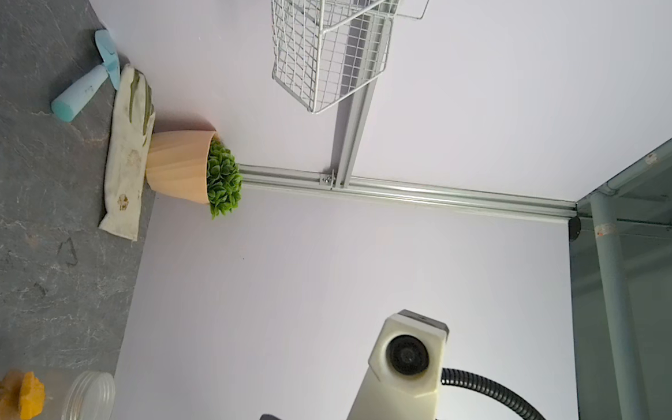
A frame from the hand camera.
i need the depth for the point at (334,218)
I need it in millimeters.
881 millimeters
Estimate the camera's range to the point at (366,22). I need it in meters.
0.524 meters
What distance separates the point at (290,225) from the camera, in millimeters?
861 millimeters
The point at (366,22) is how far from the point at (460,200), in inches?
19.4 inches
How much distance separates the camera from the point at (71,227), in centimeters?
48.9 centimeters
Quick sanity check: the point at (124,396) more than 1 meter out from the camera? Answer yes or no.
no
